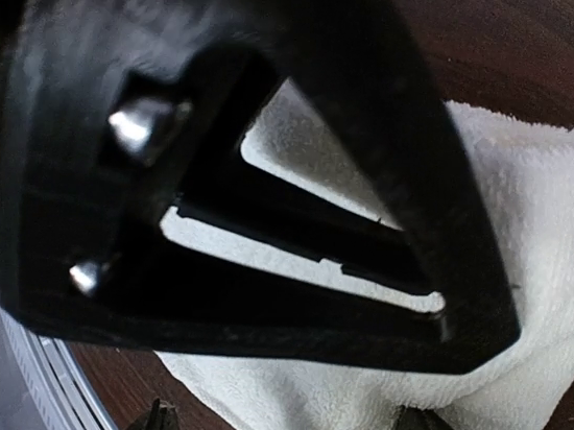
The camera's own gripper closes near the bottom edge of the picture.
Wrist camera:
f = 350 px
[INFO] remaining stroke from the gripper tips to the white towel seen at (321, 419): 10 mm.
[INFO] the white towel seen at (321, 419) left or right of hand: Right.
